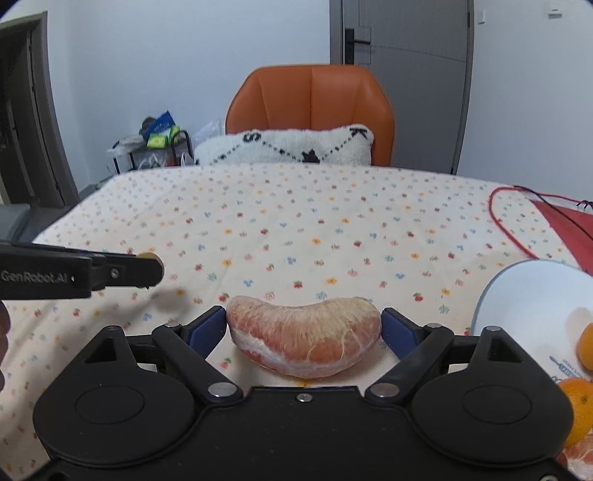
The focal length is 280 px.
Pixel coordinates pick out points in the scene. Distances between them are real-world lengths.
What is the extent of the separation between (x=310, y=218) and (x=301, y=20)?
160.3cm

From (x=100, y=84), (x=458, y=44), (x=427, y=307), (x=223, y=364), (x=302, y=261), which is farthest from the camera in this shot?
(x=100, y=84)

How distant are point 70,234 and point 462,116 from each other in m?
1.908

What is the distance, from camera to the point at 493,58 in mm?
945

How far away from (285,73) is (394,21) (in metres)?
1.058

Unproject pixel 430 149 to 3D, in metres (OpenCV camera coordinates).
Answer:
(0.823, -0.619, 1.605)

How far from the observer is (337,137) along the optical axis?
691 millimetres

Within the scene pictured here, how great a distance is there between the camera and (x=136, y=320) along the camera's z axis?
0.570 ft

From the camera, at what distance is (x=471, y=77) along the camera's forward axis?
1.237m

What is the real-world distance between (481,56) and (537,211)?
1.450 m

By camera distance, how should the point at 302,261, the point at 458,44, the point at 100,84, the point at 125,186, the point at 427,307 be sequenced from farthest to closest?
the point at 100,84 → the point at 458,44 → the point at 125,186 → the point at 302,261 → the point at 427,307

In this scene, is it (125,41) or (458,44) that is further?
(125,41)

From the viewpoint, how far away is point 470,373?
5.6 centimetres

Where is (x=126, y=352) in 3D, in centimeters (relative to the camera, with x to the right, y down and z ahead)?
(-5.3, 3.2, 6.5)

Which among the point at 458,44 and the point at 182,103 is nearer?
the point at 458,44

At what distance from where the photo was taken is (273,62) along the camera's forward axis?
1.418m

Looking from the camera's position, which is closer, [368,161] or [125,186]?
[125,186]

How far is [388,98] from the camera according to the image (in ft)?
4.781

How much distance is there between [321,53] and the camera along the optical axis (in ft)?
4.446

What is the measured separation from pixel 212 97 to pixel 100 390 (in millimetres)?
1925

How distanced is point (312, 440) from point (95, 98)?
265.3cm

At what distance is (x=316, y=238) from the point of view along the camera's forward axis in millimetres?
251

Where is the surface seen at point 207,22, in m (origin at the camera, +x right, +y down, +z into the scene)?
(-0.619, -1.411, 1.255)
